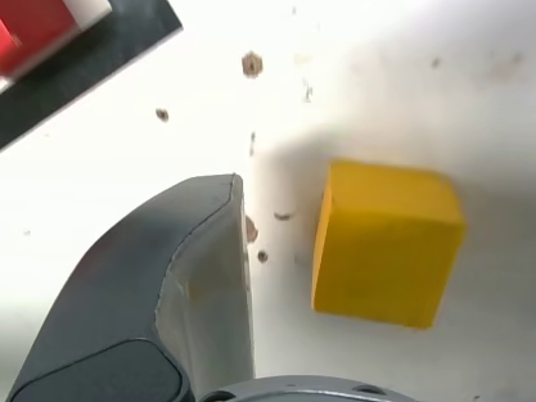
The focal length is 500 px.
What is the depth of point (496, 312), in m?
0.202
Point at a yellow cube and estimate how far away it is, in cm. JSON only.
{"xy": [391, 222], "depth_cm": 14.7}
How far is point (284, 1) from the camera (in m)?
0.162
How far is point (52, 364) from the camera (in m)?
0.073
